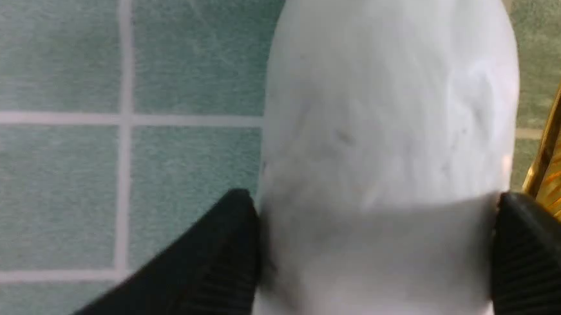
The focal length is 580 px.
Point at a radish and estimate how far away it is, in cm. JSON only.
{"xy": [391, 97], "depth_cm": 9.9}
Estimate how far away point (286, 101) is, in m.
0.10
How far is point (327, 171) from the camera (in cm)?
10.0
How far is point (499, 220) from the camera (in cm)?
10.7
